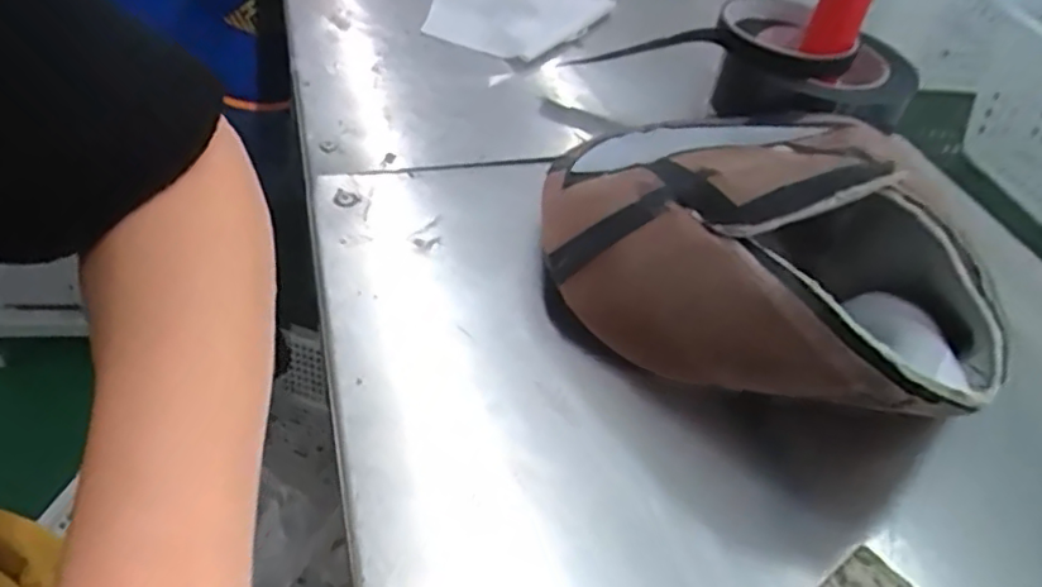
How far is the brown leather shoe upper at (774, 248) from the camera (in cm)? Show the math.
Endpoints: (541, 234), (998, 301)
True size ≈ 21.2 cm
Apparent size = √((998 − 541)² + (301 − 234)²) = 462 px
Focal length ≈ 740 px
Depth = focal length × true size ÷ apparent size = 740 × 21.2 ÷ 462 = 34.0 cm
